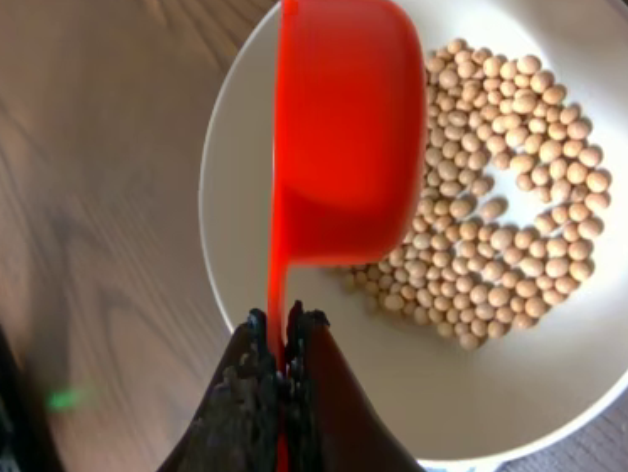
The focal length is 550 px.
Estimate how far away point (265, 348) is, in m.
0.087
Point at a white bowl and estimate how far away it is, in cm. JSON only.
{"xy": [482, 405], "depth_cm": 18.0}
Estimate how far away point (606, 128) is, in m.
0.184
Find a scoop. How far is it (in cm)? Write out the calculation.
Position in the image: (351, 75)
Edge pixels: (273, 177), (418, 183)
Apparent span = sqrt((418 - 273)^2 + (183 - 177)^2) = 145 px
Real span: about 2.6 cm
Depth = focal length * real span / apparent span = 550 * 2.6 / 145 = 9.9 cm
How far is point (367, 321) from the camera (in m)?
0.235
